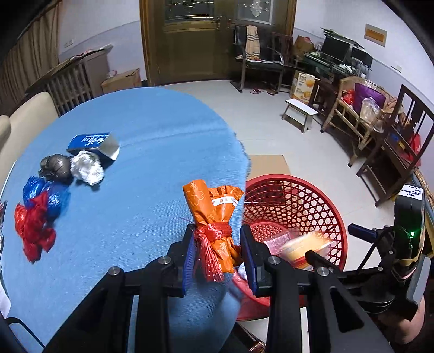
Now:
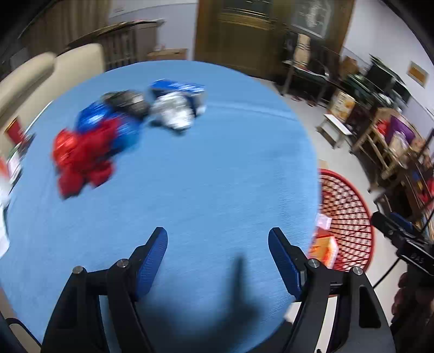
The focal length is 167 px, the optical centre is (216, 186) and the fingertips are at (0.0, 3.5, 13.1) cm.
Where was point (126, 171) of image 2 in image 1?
[64, 233]
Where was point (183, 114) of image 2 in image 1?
[93, 170]
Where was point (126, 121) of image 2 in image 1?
[54, 190]
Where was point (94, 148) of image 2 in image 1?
[35, 223]
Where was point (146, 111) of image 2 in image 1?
[69, 172]
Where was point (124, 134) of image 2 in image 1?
[54, 203]
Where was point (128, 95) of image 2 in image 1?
[53, 162]
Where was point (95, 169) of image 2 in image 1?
[42, 238]
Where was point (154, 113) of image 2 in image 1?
[75, 173]
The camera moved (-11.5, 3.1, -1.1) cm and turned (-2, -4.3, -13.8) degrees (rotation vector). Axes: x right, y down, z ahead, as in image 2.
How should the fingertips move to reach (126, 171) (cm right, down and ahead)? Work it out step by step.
In image 1: (64, 233)
Lens distortion: too large to triangulate
Depth ≈ 19.4 cm
Right of the camera ≈ -11.7 cm
Down from the camera ≈ -2.0 cm
From the fingertips = (right, down, depth) − fingertips = (-11.7, -2.0, 19.4) − (0.0, 3.5, 13.1) = (-11.7, -5.5, 6.3) cm
Would the fingertips close on that exact spot? no
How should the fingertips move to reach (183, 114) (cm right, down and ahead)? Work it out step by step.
In image 1: (93, 170)
Lens distortion: too large to triangulate
Depth ≈ 23.9 cm
Right of the camera ≈ -5.1 cm
Down from the camera ≈ -11.1 cm
From the fingertips = (right, down, depth) − fingertips = (-5.1, -11.1, 23.9) − (0.0, 3.5, 13.1) = (-5.1, -14.6, 10.8) cm
Would the fingertips close on that exact spot? no
